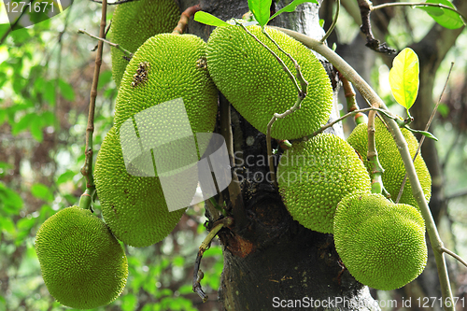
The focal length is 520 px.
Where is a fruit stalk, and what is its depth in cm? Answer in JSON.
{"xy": [374, 156], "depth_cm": 109.3}
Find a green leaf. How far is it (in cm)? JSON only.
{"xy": [404, 77], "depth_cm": 101.5}
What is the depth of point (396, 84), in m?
1.02
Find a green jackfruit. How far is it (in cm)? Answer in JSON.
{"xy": [268, 80], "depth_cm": 102.2}
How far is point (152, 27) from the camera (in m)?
1.31
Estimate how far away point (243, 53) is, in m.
1.03
